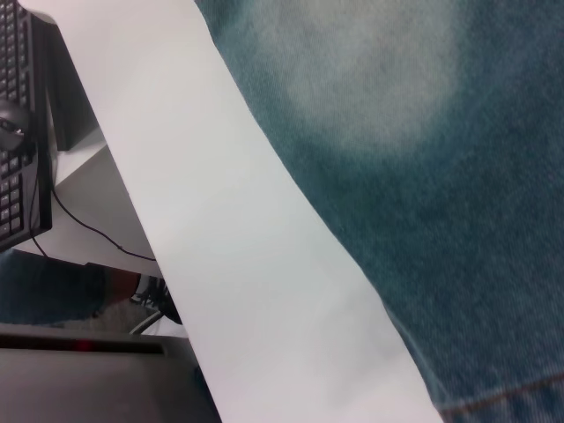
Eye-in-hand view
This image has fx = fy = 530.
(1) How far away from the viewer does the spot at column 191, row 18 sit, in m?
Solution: 0.330 metres
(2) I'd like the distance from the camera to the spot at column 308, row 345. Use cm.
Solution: 23.9 centimetres
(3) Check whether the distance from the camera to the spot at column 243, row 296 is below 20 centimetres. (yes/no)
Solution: no
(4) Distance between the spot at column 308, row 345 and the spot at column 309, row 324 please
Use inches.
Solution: 0.3 inches
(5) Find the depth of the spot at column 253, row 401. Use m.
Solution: 0.245 metres
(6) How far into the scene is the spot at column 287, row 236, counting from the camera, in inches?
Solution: 10.2 inches
